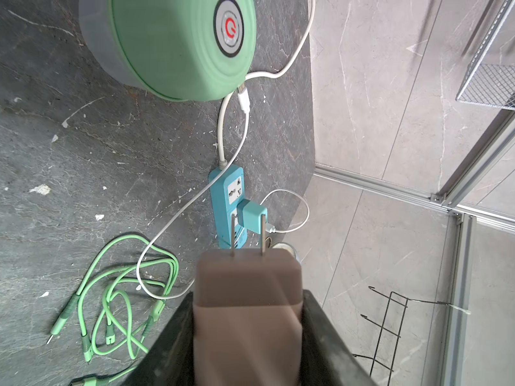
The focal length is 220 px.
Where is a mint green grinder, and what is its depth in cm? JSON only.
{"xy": [177, 49], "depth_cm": 12.1}
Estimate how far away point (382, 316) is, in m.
0.609
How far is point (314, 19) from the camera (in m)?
0.490
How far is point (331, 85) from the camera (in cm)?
59.7
